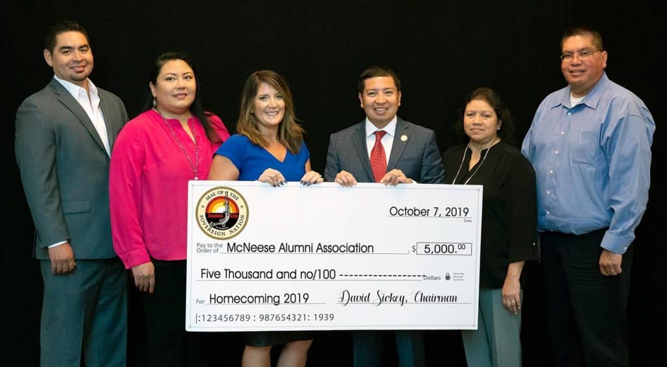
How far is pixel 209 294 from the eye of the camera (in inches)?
101

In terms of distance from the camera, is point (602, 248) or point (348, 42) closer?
point (602, 248)

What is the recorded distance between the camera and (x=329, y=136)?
11.8 feet

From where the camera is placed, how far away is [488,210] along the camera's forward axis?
279 cm

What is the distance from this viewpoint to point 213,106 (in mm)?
3498

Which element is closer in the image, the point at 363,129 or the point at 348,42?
the point at 363,129

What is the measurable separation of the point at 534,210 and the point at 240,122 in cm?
137

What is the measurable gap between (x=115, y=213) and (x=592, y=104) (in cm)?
224

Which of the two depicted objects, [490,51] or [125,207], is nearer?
[125,207]

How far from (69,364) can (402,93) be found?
225 cm

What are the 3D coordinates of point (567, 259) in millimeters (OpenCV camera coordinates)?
(1106, 360, 2906)

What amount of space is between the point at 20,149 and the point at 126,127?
1.71ft

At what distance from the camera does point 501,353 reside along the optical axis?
2.78 meters

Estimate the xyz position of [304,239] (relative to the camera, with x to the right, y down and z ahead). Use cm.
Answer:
(-12, 24, 263)

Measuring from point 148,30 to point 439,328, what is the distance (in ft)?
7.25

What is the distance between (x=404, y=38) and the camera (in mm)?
3557

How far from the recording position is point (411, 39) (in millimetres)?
3561

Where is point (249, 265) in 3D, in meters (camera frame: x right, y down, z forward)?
(-0.36, 0.35, 2.61)

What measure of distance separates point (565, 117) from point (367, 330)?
1.40 m

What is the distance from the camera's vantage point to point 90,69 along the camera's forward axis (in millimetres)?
2959

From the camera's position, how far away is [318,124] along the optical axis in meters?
3.56
